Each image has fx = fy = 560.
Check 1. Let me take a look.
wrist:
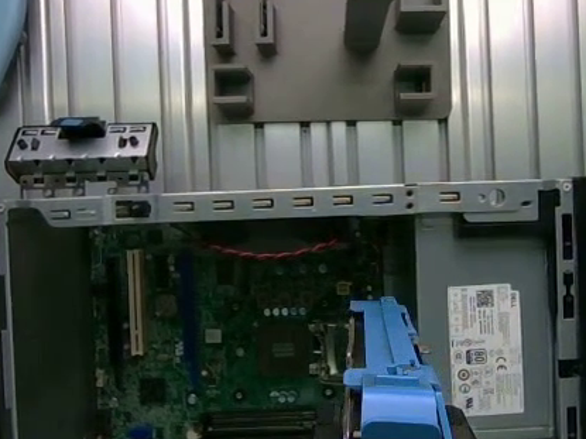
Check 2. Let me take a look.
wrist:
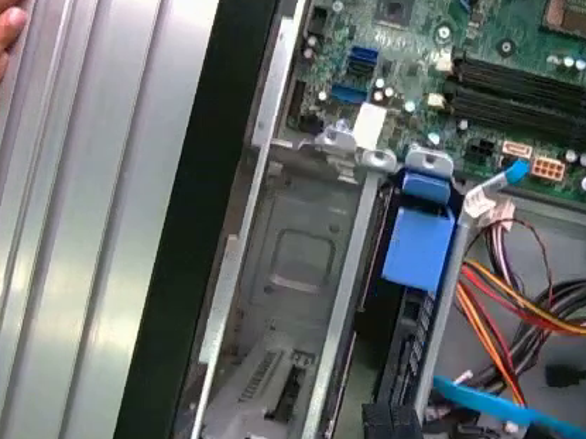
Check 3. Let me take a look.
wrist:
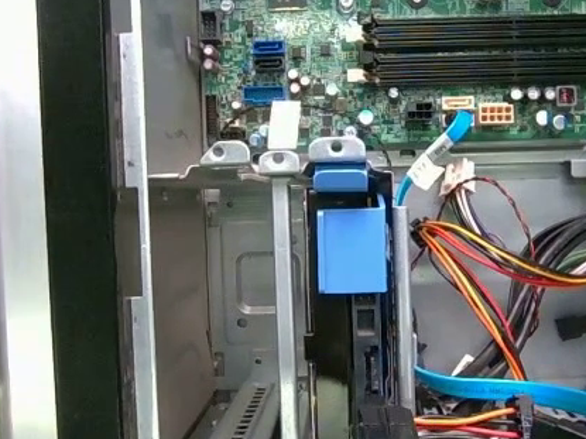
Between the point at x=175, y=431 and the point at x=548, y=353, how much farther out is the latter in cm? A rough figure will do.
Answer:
approximately 7 cm
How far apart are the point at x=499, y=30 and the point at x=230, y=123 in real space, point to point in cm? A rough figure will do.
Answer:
approximately 15 cm
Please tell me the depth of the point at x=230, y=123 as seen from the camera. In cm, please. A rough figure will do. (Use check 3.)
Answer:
approximately 31 cm
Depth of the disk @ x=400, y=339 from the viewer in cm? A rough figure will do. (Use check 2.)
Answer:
approximately 20 cm
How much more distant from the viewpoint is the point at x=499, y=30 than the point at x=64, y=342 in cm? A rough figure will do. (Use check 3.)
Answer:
approximately 13 cm
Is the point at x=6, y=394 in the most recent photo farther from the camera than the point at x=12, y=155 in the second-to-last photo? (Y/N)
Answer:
N
